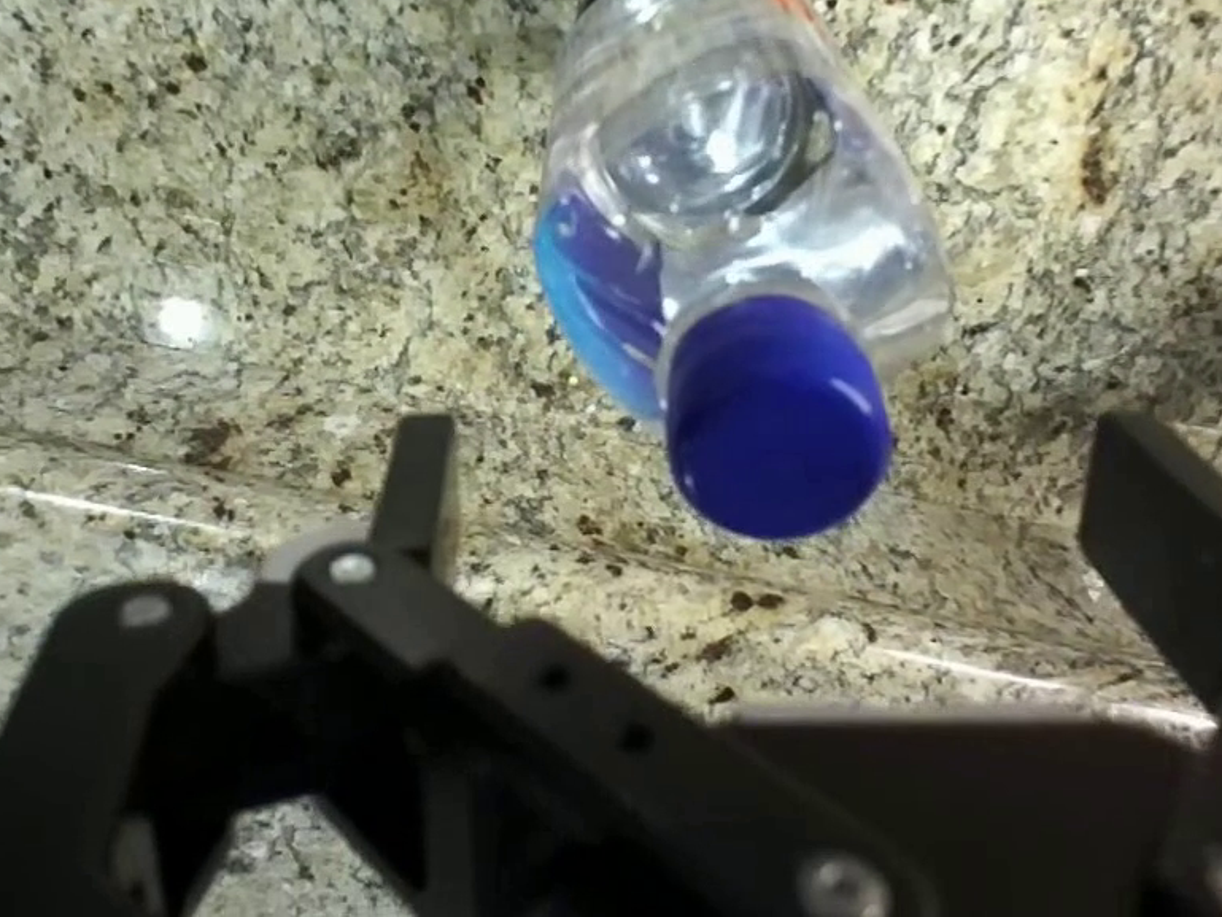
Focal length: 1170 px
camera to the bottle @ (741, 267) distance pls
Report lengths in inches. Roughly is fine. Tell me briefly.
Somewhere near 7in.
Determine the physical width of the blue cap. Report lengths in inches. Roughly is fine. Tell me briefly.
About 1in, judging by the image.
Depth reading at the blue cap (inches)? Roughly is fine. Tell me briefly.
That's 6in.
